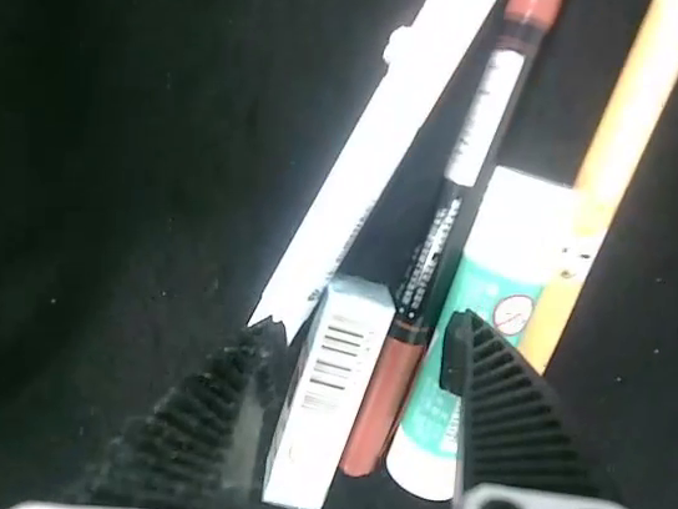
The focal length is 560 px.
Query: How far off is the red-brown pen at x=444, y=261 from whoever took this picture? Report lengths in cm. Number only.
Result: 13.6
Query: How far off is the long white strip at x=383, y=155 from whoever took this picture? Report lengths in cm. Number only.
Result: 12.8
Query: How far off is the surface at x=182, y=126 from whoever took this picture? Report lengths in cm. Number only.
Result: 13.5
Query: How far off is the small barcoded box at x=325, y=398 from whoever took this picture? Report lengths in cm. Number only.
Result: 13.7
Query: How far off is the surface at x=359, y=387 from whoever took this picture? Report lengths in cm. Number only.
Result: 13.6
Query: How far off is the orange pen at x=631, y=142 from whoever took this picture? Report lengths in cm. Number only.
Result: 12.7
